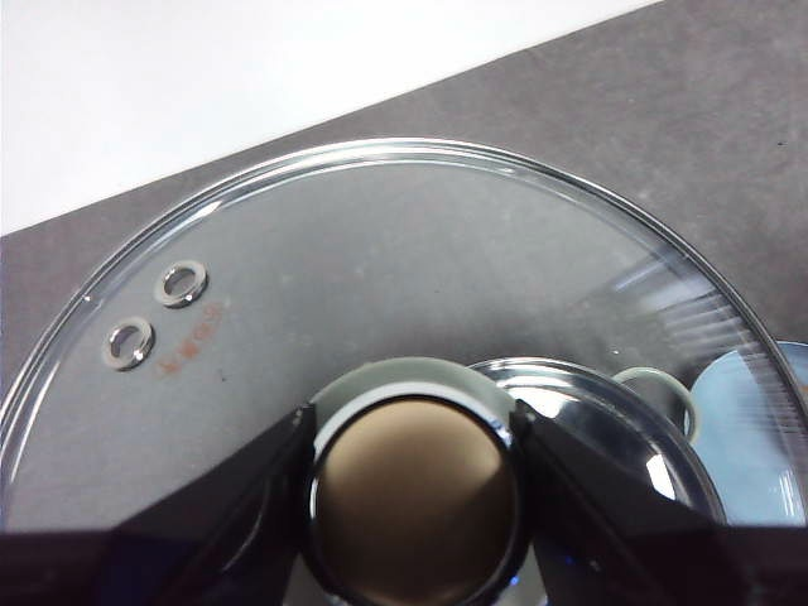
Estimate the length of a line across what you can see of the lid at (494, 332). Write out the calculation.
Actual size ~ 23.0 cm
Opposite edges: (43, 336), (763, 331)
Size in the image = sqrt((763 - 43)**2 + (336 - 331)**2) = 720 px
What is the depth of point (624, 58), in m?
0.744
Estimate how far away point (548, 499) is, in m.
0.100
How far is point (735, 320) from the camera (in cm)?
18.3
